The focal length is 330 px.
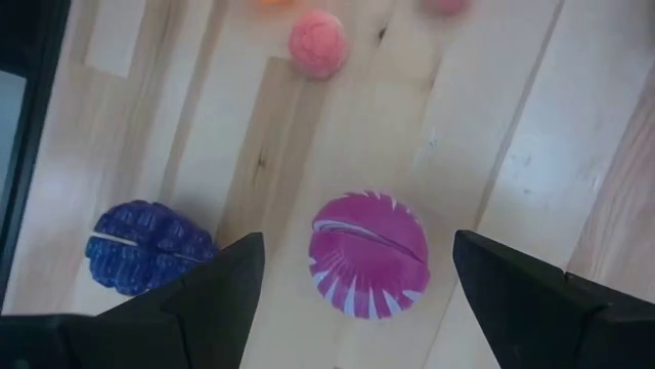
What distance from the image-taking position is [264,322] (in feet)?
0.625

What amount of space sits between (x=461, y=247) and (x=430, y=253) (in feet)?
0.230

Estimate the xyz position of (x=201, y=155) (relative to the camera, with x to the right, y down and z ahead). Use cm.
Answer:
(-7.5, -1.9, 19.5)

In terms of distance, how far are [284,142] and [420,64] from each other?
0.269ft

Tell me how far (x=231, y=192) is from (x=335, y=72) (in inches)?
3.48

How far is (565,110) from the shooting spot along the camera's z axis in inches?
6.08

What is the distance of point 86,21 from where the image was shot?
208 millimetres

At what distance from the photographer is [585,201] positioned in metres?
0.154

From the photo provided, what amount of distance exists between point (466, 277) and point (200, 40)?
186mm

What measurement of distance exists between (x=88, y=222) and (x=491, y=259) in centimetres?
23.6

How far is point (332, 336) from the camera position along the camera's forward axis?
18.2cm

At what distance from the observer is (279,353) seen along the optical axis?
0.189 metres

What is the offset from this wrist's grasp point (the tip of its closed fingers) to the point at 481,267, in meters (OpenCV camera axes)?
(0.031, 0.003, -0.020)

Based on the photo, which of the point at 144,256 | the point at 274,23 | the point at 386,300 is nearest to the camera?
the point at 386,300

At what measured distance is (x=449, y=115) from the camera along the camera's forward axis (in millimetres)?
165

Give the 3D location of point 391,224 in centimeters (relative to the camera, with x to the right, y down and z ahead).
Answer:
(2.6, 1.6, 13.7)

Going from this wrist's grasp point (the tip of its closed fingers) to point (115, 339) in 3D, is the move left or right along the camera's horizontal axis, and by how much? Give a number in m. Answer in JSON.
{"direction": "left", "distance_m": 0.039}

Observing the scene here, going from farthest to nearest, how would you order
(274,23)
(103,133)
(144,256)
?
(103,133) → (274,23) → (144,256)

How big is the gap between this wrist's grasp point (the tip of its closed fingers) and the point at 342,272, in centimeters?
2.9

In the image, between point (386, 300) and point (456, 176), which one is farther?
point (456, 176)

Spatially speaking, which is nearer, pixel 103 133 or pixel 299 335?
pixel 299 335

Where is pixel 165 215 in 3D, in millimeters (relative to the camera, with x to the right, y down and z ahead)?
(-85, 15, 173)

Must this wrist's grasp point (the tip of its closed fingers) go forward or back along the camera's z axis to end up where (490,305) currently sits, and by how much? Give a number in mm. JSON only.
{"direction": "back", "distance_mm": 23}

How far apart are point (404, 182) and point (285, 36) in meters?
0.103

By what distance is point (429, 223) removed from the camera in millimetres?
169

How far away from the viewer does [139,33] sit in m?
0.200

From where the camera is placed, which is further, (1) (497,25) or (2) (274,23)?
(2) (274,23)
